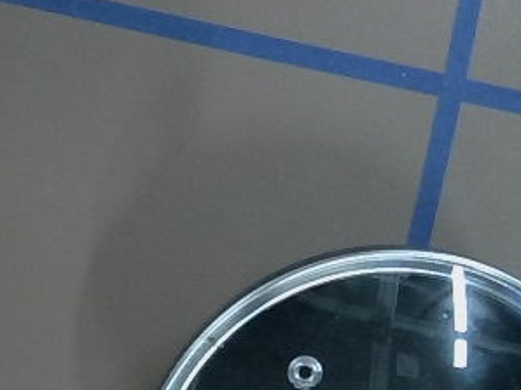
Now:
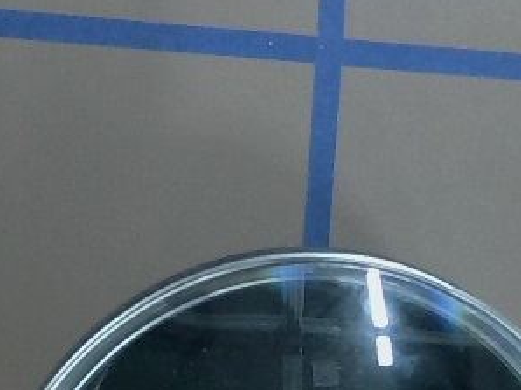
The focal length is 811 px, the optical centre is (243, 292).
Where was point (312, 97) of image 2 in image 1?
[432, 124]
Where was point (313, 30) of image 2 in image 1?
[441, 68]
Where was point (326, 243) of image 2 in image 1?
[425, 251]
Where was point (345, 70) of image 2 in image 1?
[463, 106]
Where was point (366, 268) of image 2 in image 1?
[472, 272]
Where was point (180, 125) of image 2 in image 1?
[317, 133]
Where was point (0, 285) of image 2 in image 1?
[147, 247]
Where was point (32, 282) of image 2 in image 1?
[174, 248]
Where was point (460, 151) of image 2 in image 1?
out of view
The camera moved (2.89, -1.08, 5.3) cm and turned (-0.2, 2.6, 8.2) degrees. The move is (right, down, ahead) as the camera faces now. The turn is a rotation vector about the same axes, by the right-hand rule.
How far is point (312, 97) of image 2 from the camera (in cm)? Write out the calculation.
Same point in image 1: (432, 124)
Lens distortion: small
With the camera's turn undone = (432, 124) rotated by (0.2, -2.6, -8.2) degrees = (368, 100)
Disparity in x = 368 − 312 = 56 px
Pixels from centre = 368 − 243 = 125 px
Depth = (focal length × move right − pixels from centre × move ahead) ÷ disparity = (811 × 2.89 − 125 × 5.3) ÷ 56 = (2343.79 − 662.5) ÷ 56 = 1681.29 ÷ 56 = 30.0 cm
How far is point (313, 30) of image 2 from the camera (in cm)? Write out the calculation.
Same point in image 1: (441, 68)
Lens distortion: small
With the camera's turn undone = (441, 68) rotated by (0.2, -2.6, -8.2) degrees = (369, 44)
Disparity in x = 369 − 313 = 56 px
Pixels from centre = 369 − 243 = 126 px
Depth = (focal length × move right − pixels from centre × move ahead) ÷ disparity = (811 × 2.89 − 126 × 5.3) ÷ 56 = (2343.79 − 667.8) ÷ 56 = 1675.99 ÷ 56 = 29.9 cm
